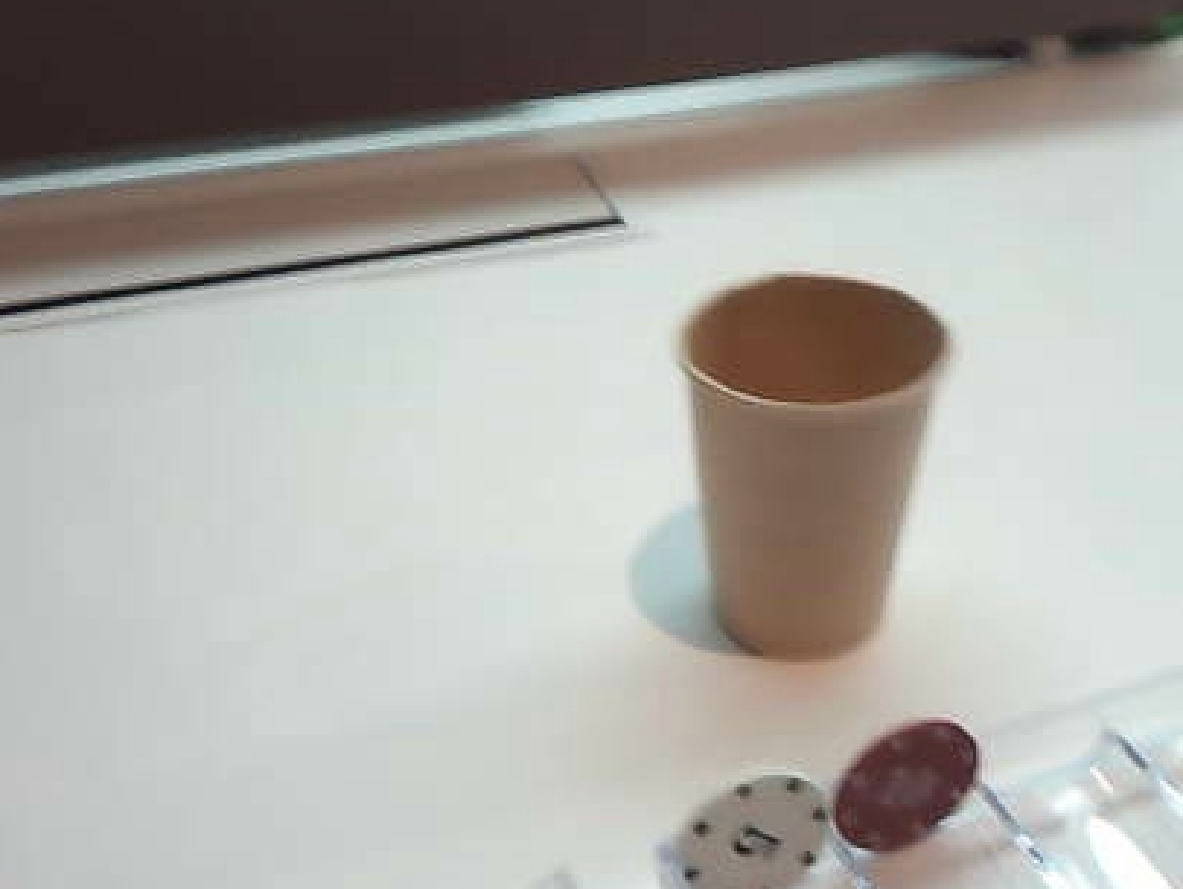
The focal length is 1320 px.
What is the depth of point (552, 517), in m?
0.432
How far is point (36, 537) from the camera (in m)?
0.425
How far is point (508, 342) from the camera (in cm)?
53.3
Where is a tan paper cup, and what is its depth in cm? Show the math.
Position in the image: (808, 371)
Edges: (740, 641), (831, 279)
Size in pixels = √((831 − 740)² + (641 − 279)²) = 373 px
Real size ≈ 10.6 cm
Distance = focal length × real size / size in pixels = 1320 × 10.6 / 373 = 37.5 cm
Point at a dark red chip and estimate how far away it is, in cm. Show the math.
Position in the image: (913, 773)
Edges: (849, 840), (960, 729)
Size in pixels = √((960 − 849)² + (840 − 729)²) = 157 px
Real size ≈ 3.7 cm
Distance = focal length × real size / size in pixels = 1320 × 3.7 / 157 = 31.1 cm
